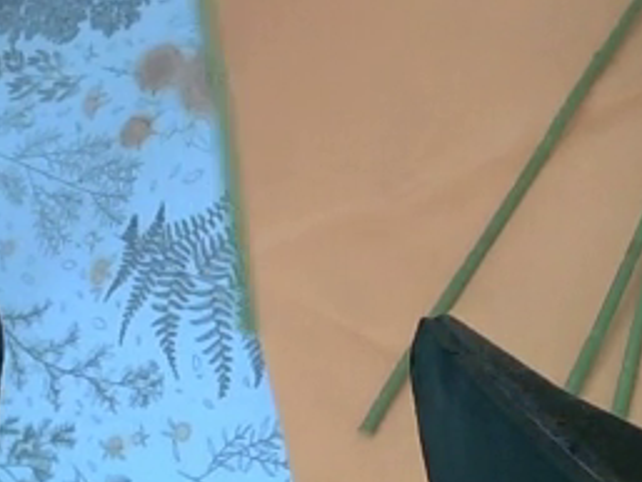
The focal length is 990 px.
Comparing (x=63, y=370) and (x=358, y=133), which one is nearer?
(x=358, y=133)

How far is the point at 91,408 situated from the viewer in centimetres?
50.3

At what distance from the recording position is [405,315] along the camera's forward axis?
1.404 feet

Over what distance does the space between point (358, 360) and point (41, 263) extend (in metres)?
0.22

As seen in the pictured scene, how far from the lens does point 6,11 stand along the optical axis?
25.15 inches

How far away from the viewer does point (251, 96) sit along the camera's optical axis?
1.662 feet

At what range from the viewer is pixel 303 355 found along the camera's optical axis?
0.45m

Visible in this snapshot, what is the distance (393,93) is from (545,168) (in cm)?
8.5

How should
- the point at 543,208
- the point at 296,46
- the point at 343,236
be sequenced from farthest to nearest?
the point at 296,46
the point at 343,236
the point at 543,208

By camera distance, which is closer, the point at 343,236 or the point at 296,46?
the point at 343,236

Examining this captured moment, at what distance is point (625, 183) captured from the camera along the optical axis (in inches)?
15.62

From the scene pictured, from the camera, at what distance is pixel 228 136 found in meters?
0.51

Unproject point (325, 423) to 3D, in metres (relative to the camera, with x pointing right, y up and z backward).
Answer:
(0.001, -0.079, -0.432)

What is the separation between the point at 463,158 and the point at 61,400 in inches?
9.68

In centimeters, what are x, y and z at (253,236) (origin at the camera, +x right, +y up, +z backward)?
(-3.4, 0.3, -48.0)

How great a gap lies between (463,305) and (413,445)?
0.06m

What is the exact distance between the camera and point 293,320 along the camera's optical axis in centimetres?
45.5

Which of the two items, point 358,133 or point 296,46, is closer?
point 358,133

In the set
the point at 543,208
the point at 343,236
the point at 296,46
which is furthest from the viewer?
the point at 296,46

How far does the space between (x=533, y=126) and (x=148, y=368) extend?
0.22 metres

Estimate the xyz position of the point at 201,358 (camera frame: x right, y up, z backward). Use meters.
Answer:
(-0.059, -0.057, -0.476)

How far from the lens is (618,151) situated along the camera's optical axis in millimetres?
402

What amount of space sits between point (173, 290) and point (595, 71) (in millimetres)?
226
